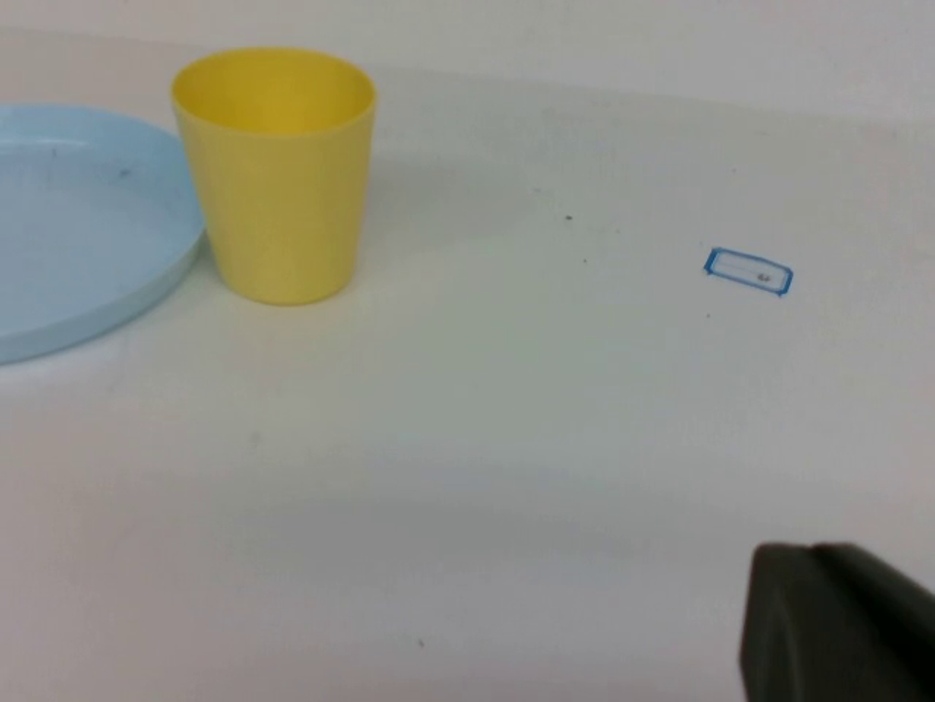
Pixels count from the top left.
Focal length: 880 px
**Question:** which is deeper the plate at <81, 236> or the cup at <275, 174>
**Answer:** Of the plate at <81, 236> and the cup at <275, 174>, the more remote from the camera is the plate.

**Question:** In the real world, how long is the cup at <275, 174> (meters)?
**Answer:** The estimated length of the cup at <275, 174> is 0.107m.

**Question:** Set the gripper width for the cup at <275, 174>: how wide is it (meters)?
**Answer:** Measured across, the cup at <275, 174> comes to 0.068m.

